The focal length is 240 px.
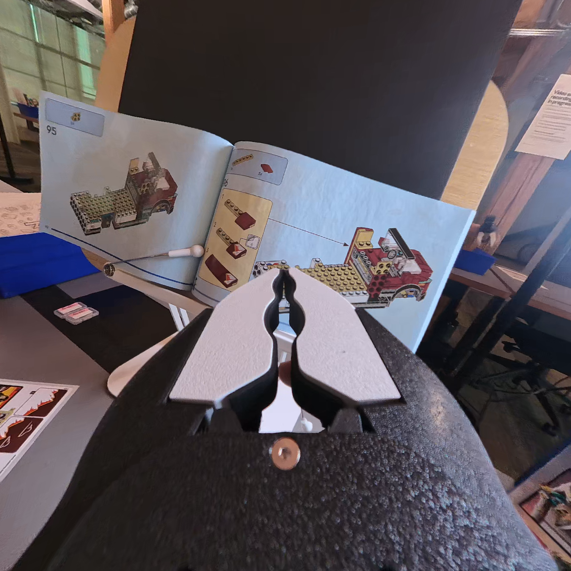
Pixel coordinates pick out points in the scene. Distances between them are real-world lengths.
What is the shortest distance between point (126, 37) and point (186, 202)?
0.17 m

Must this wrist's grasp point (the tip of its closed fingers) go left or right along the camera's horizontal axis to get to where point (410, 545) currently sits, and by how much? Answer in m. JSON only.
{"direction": "right", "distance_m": 0.020}

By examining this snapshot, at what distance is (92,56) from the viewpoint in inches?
182.81

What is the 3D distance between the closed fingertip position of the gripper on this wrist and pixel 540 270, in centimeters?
127.5

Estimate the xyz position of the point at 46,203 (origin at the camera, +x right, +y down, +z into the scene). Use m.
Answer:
(-0.237, -0.081, 0.238)

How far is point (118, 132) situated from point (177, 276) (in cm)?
13.7

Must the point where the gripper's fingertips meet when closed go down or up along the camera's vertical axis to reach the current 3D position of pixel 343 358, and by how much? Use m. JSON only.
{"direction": "down", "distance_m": 0.031}

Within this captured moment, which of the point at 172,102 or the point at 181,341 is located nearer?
the point at 181,341

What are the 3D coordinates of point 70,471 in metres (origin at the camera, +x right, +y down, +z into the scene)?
(-0.189, 0.164, 0.211)

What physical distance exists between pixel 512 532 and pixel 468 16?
257 mm

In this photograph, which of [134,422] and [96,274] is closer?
[134,422]

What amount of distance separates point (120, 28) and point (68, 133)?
0.10 metres

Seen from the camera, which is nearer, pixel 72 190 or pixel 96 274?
pixel 72 190

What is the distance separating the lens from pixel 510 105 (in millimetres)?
3878

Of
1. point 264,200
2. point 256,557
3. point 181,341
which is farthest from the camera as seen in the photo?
point 264,200

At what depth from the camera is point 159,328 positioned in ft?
1.28

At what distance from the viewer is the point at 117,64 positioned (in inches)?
8.51

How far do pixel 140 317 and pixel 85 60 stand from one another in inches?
282.28

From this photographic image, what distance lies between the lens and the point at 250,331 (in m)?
0.09

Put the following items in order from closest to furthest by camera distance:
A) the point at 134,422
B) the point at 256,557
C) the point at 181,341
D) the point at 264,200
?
the point at 256,557 < the point at 134,422 < the point at 181,341 < the point at 264,200

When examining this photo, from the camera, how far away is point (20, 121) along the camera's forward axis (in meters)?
4.35

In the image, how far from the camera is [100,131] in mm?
213

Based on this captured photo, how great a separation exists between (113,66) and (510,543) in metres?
0.36

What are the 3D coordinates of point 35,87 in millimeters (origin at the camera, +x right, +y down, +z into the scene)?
(-4542, -3591, 4353)

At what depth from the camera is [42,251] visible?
380 millimetres

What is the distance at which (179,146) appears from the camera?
0.624ft

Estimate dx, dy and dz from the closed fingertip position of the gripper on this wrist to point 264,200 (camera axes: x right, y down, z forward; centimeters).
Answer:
(-1.5, -5.4, 3.1)
